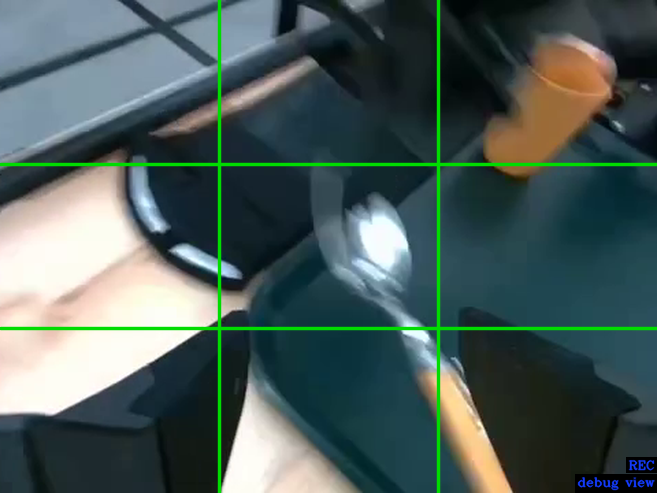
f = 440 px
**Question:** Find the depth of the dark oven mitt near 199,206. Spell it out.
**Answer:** thirty-two centimetres

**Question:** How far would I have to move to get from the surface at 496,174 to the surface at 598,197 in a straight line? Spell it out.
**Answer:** ten centimetres

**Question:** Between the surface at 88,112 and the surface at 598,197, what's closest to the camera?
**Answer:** the surface at 598,197

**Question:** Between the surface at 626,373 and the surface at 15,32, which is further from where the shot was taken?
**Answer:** the surface at 15,32

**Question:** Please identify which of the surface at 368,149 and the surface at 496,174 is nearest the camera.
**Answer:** the surface at 368,149

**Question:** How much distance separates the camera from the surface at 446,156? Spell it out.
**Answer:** nineteen centimetres

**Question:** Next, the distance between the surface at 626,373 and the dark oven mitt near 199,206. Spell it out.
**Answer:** thirty-three centimetres

